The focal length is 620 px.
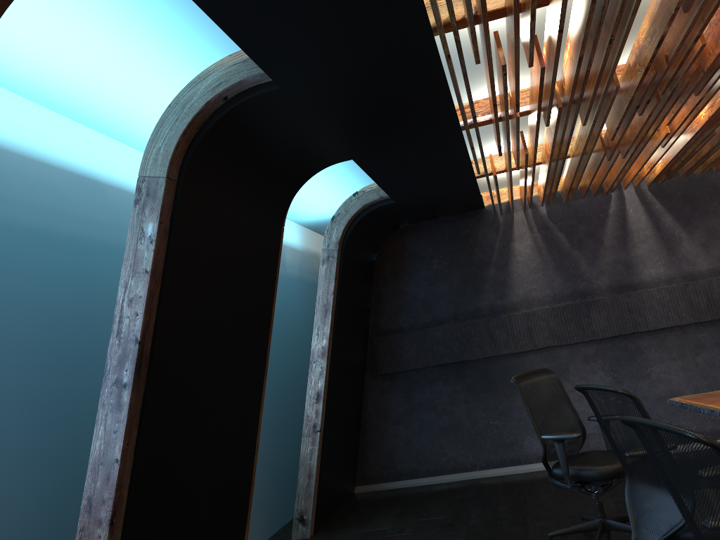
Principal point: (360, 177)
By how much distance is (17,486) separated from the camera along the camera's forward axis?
11.0 feet

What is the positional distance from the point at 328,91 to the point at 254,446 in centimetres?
269

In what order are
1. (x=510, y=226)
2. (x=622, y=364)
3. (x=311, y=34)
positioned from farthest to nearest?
(x=510, y=226) → (x=622, y=364) → (x=311, y=34)

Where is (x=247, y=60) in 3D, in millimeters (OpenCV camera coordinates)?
(-608, -637, 3345)

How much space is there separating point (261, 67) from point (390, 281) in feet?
17.0

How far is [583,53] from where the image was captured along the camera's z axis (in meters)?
3.30

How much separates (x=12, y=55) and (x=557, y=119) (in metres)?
3.50

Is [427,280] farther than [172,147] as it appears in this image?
Yes

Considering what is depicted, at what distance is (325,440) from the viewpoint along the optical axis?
616 centimetres

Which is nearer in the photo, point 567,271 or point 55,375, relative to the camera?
point 55,375

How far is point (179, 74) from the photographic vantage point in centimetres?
415

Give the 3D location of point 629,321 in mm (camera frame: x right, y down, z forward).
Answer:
(3090, 1652, 7066)

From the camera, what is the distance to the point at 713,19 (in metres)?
3.59

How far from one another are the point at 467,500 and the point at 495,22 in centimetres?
475

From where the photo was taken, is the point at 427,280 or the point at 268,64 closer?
the point at 268,64

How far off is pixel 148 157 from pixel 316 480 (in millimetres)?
4071

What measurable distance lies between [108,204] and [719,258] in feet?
21.2

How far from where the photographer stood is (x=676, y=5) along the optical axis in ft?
9.66

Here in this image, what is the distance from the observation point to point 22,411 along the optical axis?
3514 mm

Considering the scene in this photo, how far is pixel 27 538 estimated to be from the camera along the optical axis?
336cm

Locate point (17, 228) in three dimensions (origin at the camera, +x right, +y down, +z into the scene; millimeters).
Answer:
(-2104, 312, 3792)

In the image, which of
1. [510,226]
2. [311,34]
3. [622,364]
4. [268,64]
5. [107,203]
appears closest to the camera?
[311,34]

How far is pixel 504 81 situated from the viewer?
352 cm
